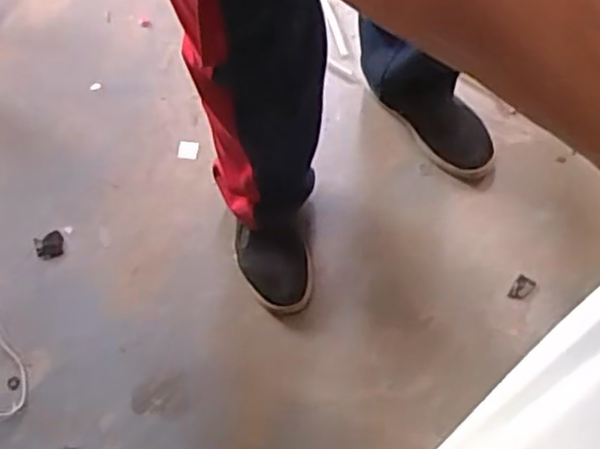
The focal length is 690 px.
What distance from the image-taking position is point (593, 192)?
42.14 inches

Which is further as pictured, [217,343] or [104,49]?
[104,49]

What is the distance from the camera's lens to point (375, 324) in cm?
101.1

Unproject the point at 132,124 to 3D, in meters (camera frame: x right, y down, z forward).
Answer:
(-0.282, -0.168, 1.154)

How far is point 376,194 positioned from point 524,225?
234 mm

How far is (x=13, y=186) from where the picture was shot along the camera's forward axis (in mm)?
1088

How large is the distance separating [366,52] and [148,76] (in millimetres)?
407

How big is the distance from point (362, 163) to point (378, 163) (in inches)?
1.09

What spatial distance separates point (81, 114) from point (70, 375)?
1.451 feet

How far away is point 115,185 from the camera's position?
3.589ft

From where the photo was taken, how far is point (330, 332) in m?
1.002

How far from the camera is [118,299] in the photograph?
1.017m

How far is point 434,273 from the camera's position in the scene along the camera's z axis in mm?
1044

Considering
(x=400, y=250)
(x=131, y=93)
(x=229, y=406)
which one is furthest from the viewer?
(x=131, y=93)

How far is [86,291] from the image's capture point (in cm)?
103.0

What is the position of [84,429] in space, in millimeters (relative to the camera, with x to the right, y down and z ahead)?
(-295, 281, 938)

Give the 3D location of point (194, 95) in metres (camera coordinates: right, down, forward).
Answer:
(-0.182, -0.223, 1.184)

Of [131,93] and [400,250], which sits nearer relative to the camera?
[400,250]

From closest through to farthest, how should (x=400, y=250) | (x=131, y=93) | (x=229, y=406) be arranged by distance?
(x=229, y=406)
(x=400, y=250)
(x=131, y=93)

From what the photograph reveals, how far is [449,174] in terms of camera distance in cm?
110.6

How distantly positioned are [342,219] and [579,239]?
363 millimetres

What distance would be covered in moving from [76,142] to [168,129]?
0.152 metres

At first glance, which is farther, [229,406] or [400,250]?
[400,250]
